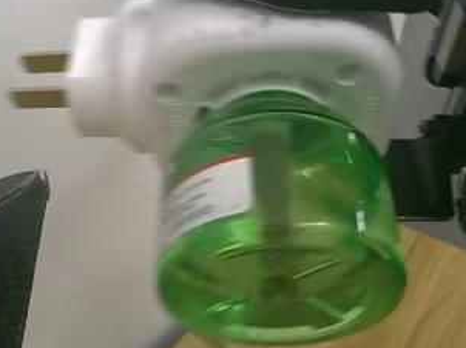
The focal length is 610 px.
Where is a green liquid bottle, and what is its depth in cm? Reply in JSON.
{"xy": [280, 239], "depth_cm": 8.8}
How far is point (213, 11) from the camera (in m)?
0.11
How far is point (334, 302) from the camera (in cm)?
9.6
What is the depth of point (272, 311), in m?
0.10
